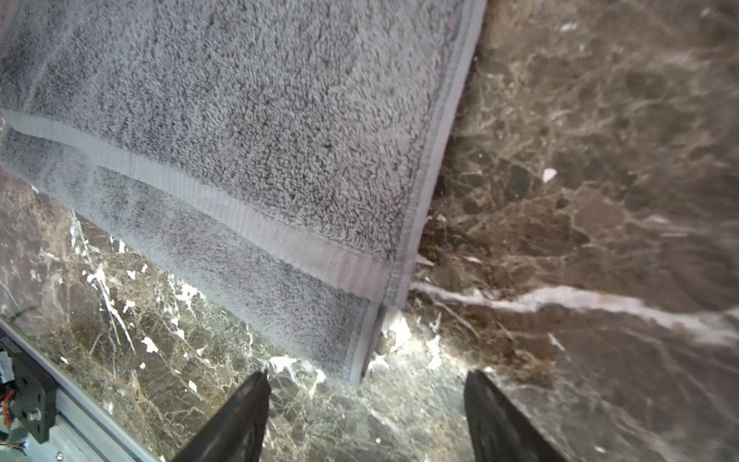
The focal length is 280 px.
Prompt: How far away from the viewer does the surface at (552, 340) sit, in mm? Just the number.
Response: 114

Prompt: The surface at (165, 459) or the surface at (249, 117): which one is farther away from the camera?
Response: surface at (165, 459)

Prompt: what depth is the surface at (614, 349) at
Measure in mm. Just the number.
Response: 106

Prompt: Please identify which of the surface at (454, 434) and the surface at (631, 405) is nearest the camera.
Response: surface at (631, 405)

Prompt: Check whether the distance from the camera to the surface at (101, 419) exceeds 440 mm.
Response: No.

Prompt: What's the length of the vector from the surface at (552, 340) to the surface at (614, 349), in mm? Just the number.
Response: 20

